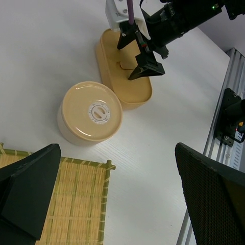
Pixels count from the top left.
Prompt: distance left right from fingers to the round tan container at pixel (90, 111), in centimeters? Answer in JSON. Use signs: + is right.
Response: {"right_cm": -4.6}

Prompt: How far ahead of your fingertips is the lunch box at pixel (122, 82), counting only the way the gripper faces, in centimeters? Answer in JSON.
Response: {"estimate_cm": 27.0}

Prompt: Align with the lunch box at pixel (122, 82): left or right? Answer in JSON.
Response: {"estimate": "right"}

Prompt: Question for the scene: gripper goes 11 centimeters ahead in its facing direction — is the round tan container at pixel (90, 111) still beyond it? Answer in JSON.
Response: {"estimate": true}

